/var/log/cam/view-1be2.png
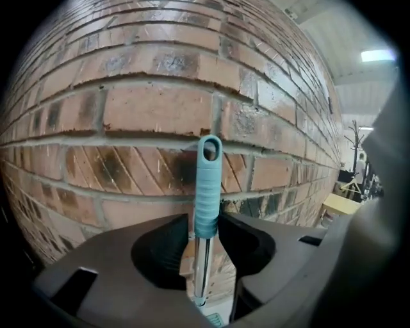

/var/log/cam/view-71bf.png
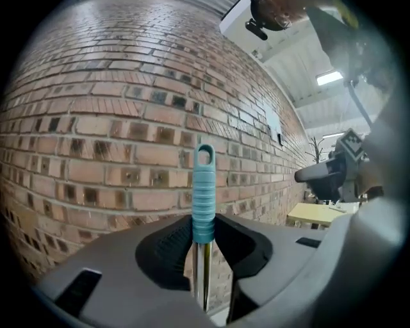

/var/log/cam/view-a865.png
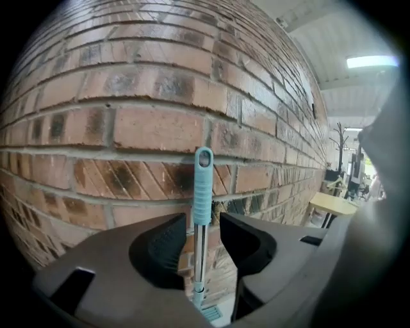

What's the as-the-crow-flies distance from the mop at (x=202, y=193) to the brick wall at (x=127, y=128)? 11.8 cm
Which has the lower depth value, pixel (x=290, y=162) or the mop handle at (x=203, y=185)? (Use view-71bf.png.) the mop handle at (x=203, y=185)
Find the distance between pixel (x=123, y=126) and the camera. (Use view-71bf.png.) 19.3 cm
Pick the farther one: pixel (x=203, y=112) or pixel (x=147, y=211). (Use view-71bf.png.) pixel (x=203, y=112)
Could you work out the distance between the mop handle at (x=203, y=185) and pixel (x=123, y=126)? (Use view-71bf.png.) 25.8 cm
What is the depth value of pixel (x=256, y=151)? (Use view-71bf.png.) 45.9 cm
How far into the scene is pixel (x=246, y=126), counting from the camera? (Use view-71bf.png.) 43.2 cm
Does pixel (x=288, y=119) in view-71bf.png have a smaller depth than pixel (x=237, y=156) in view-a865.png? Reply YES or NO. NO
